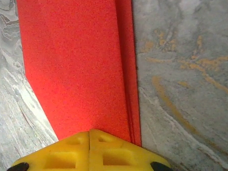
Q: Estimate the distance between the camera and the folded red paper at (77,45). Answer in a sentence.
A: From the look of it, the folded red paper at (77,45) is 9.3 centimetres from the camera.
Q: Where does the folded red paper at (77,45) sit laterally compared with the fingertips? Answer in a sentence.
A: The off-center distance of the folded red paper at (77,45) from the gripper centerline is 0.6 centimetres to the left.
